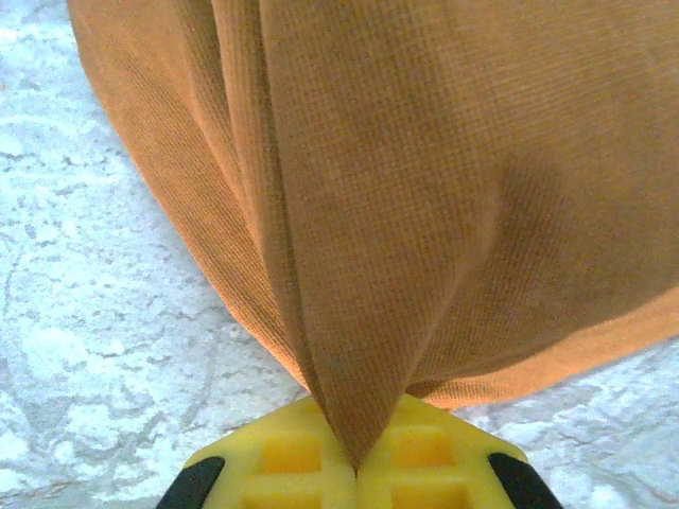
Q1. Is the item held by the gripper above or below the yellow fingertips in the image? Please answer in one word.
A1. Above

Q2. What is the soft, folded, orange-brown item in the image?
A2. A piece of fabric

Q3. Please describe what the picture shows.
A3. A pair of yellow gripper fingers pinches the edge of an orange-brown ribbed fabric over a pale grey, marble-patterned surface.

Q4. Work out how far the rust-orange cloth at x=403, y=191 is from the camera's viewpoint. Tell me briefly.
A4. 6.7 centimetres from the camera.

